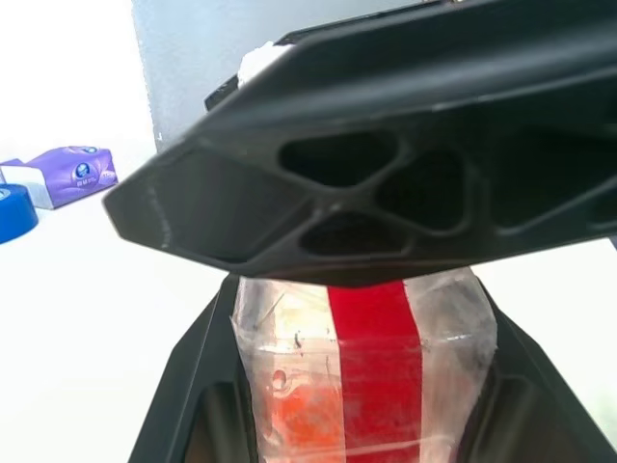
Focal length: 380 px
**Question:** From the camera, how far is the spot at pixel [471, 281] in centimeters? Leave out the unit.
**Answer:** 6.9

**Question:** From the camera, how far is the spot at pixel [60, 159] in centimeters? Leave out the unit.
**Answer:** 53.4

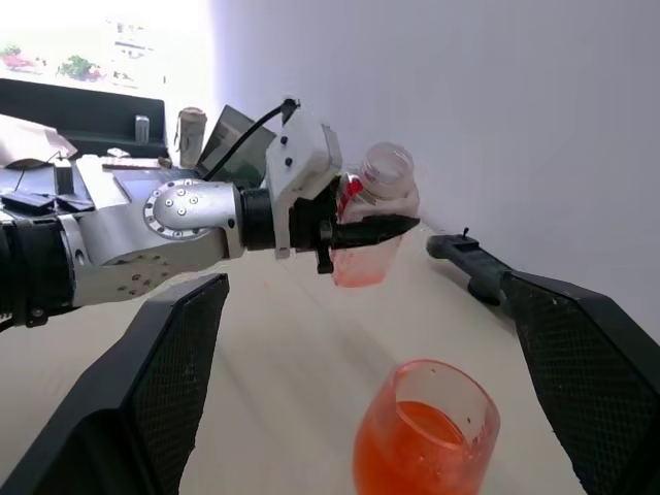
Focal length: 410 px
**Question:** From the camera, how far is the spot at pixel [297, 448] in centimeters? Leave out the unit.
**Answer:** 34.7

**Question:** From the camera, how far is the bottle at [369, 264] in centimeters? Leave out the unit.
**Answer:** 34.4

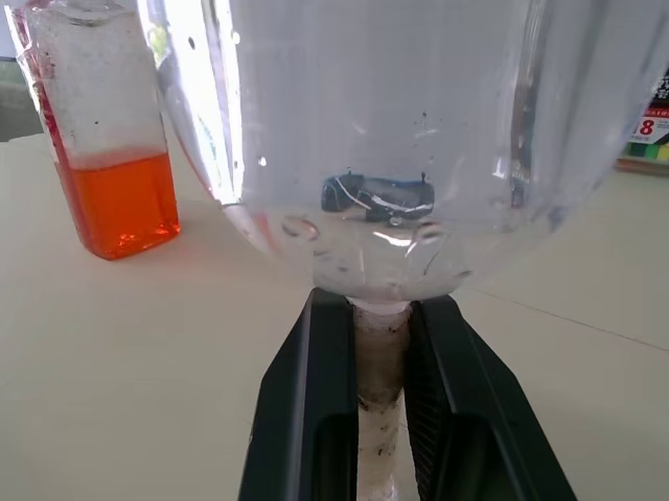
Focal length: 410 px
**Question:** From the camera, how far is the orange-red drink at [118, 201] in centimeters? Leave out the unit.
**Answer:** 23.9

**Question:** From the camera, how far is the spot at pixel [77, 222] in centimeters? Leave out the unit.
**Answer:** 24.1

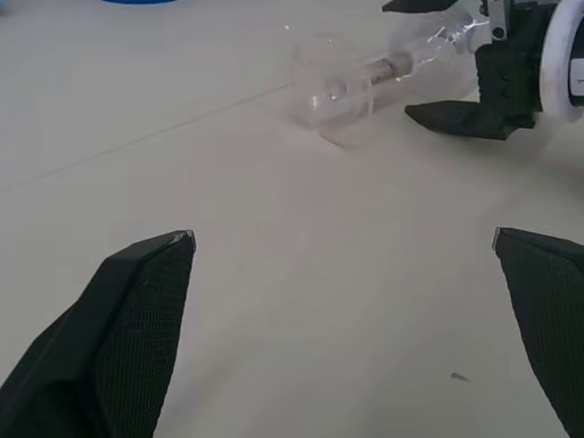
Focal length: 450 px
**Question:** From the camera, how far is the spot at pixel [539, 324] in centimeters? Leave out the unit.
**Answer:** 8.3

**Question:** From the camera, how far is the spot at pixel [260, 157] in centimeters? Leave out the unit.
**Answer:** 27.1

